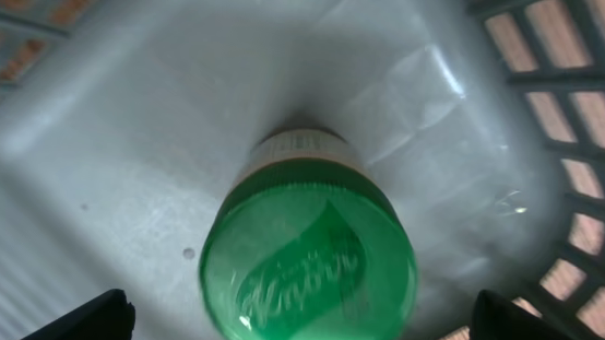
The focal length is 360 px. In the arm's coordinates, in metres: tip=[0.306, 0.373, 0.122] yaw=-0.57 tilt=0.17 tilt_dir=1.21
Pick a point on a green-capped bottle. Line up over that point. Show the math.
Green-capped bottle: at (308, 265)
Going straight down, the gripper lands at: (283, 300)
Offset right in the picture ≈ 0.007 m
Offset up in the picture ≈ 0.010 m
Picture right, in the arm's axes = (cos(yaw), sin(yaw)) = (cos(-0.57), sin(-0.57)) = (0.842, -0.540)
Picture up, in the arm's axes = (-sin(yaw), cos(yaw)) = (0.540, 0.842)
Move = offset right × picture right + offset up × picture up = 0.007 × (0.842, -0.540) + 0.010 × (0.540, 0.842) = (0.011, 0.005) m
Goal = tip + move = (0.306, 0.373) + (0.011, 0.005) = (0.317, 0.378) m
Distance to move = √(0.011² + 0.005²) = 0.012 m
Lined up already (within 0.02 m)? 0.012 < 0.02, so yes
